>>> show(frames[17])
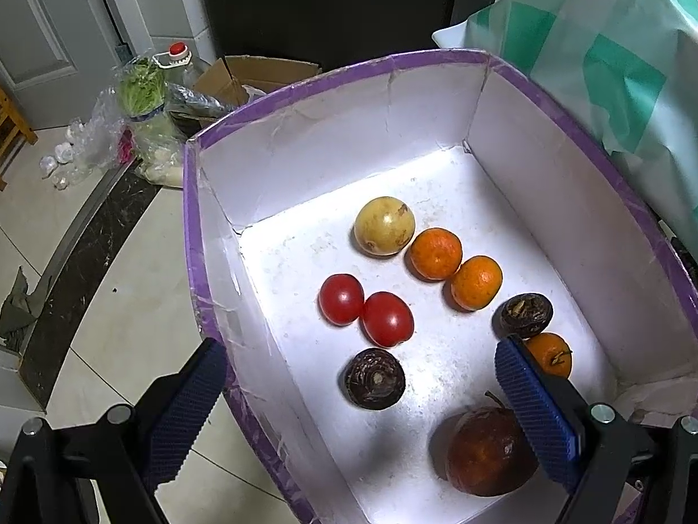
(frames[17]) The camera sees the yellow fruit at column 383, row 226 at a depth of 0.24 m.
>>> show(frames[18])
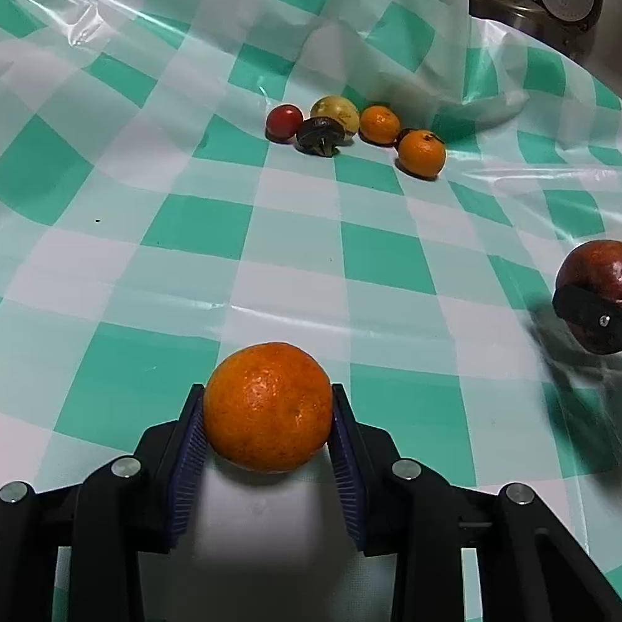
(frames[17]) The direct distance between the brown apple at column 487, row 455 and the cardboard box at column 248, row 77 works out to 0.85 m.
